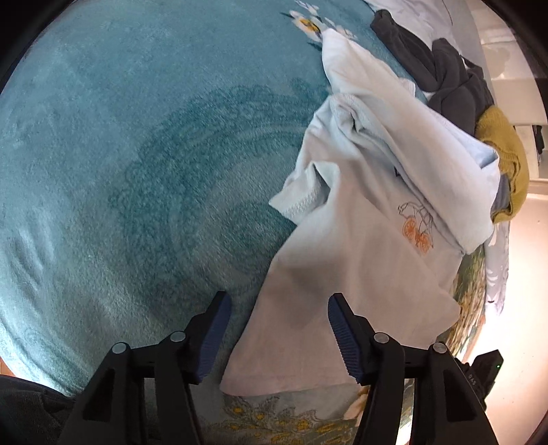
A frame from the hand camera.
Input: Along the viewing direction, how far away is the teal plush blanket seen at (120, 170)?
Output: 9.1 cm.
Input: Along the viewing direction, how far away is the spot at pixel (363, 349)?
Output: 7.0 cm.
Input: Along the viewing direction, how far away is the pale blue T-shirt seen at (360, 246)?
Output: 14.3 cm.
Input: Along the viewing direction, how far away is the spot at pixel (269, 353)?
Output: 13.1 cm.
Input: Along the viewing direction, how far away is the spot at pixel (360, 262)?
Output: 14.6 cm.
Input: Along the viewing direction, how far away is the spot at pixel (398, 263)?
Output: 16.3 cm.
